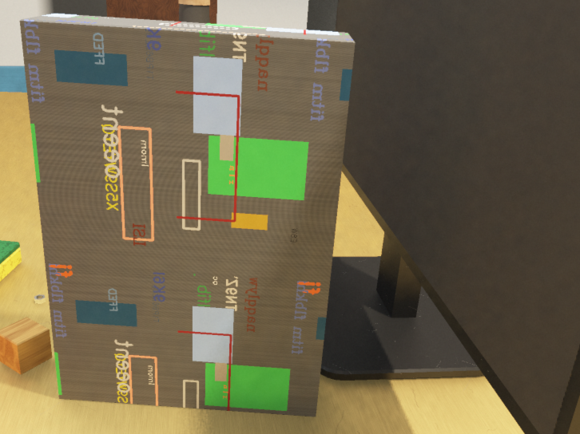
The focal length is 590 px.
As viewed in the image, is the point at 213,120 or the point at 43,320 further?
the point at 43,320

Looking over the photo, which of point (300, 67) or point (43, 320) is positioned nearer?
point (300, 67)

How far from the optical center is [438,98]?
451 mm

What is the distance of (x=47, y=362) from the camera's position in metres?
0.50

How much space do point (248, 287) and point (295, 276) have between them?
34 mm

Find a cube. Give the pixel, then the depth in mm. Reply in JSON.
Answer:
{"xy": [23, 345], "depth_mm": 476}

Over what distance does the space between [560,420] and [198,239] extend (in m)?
0.24

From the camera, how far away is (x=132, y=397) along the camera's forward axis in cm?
45.7

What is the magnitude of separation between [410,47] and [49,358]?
16.05 inches

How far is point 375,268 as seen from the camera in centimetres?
68.2

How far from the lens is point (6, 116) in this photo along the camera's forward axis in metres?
1.25

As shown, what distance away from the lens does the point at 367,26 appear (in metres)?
0.64

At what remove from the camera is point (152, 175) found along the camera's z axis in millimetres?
387

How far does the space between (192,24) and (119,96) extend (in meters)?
0.07

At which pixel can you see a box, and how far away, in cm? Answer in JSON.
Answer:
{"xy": [187, 206], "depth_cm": 39.5}

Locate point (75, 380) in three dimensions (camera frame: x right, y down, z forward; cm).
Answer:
(-16.4, 12.6, 45.2)

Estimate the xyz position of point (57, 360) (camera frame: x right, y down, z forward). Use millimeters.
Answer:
(-176, 108, 445)

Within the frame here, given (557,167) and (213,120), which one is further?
(213,120)

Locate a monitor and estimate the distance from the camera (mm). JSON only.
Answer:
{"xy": [475, 193], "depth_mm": 390}

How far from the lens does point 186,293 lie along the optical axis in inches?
16.56
